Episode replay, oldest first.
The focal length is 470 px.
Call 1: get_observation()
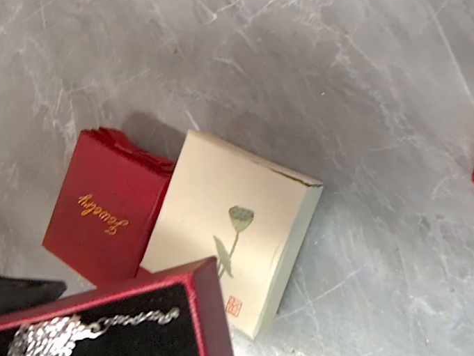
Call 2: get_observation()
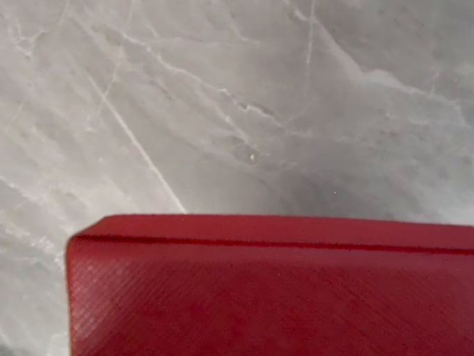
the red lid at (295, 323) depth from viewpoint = 85 millimetres
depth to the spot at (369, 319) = 83 millimetres
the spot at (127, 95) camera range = 172 millimetres
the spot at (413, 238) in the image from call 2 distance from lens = 87 millimetres
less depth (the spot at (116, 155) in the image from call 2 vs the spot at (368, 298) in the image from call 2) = The spot at (368, 298) in the image from call 2
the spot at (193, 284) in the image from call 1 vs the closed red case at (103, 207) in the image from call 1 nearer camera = The spot at (193, 284) in the image from call 1
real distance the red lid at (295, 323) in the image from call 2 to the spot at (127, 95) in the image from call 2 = 113 millimetres
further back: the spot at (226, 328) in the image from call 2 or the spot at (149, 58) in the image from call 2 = The spot at (149, 58) in the image from call 2
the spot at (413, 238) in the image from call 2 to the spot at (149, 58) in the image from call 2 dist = 117 millimetres
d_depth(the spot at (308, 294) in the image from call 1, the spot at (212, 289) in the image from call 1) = 147 millimetres
